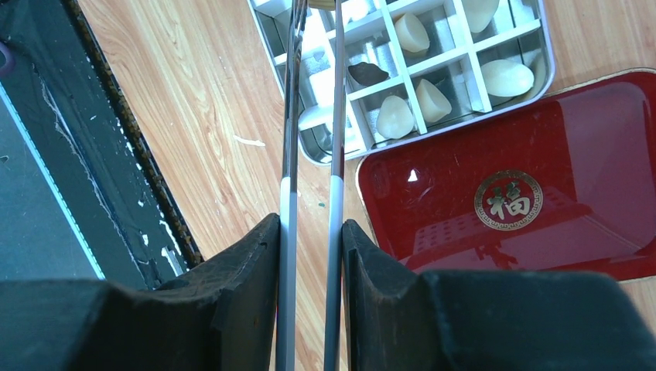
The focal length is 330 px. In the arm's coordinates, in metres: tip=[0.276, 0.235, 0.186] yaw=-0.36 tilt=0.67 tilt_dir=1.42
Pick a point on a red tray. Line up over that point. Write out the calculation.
Red tray: at (510, 194)
Spot straight below the gripper: (311, 223)
Error right in the image ≈ 0.141 m
Error up in the image ≈ -0.024 m, after correcting for the viewing angle (in raw pixels, the point is above the landing spot)
Image right, in the arm's axes = (cos(yaw), sin(yaw)) = (cos(-0.36), sin(-0.36)) = (0.936, -0.352)
Image up, in the arm's axes = (-sin(yaw), cos(yaw)) = (0.352, 0.936)
Move = error right · image right + error up · image up = 0.141 · (0.936, -0.352) + (-0.024) · (0.352, 0.936) = (0.124, -0.072) m
Target = tip + move = (0.276, 0.235) + (0.124, -0.072) = (0.400, 0.163) m
Length of the move = √(0.124² + (-0.072)²) = 0.143 m
Lined up already (within 0.02 m)? 0.143 ≥ 0.02, so no
